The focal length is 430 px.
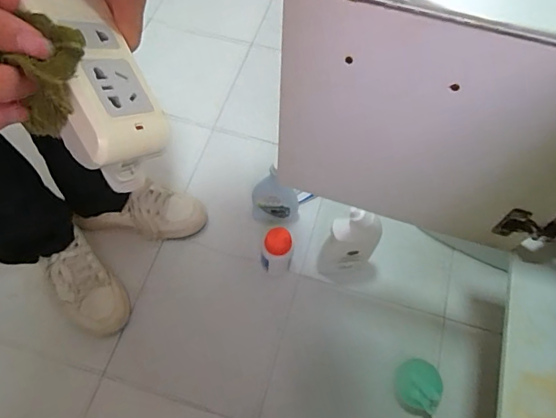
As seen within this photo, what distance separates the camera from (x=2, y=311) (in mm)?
847

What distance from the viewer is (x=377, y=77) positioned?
57.5 centimetres

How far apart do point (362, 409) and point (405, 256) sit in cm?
33.7

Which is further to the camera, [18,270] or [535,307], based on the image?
[18,270]

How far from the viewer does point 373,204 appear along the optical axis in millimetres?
621

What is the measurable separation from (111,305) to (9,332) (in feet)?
0.769

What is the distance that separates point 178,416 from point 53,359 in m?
0.274

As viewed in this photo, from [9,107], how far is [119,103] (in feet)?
0.182

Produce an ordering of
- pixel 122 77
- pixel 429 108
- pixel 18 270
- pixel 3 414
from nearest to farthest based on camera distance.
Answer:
1. pixel 122 77
2. pixel 429 108
3. pixel 3 414
4. pixel 18 270

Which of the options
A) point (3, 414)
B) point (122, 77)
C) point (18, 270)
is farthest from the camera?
point (18, 270)

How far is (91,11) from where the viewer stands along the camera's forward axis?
0.812ft

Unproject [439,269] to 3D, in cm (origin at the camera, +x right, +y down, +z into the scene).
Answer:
(35.3, 13.5, 93.9)

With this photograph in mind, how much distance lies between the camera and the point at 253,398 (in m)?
0.802

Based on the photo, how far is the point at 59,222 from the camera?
77.5 centimetres

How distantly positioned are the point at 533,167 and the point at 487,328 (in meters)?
0.496

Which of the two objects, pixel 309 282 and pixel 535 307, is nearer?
pixel 535 307

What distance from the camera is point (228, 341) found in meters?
0.856

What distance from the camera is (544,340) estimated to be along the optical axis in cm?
54.3

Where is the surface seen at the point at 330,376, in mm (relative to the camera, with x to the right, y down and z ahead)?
(104, 333, 830)

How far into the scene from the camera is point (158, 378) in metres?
0.811

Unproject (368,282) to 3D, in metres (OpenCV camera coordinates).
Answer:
(0.195, 0.160, 0.920)

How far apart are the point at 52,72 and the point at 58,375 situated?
0.780 metres
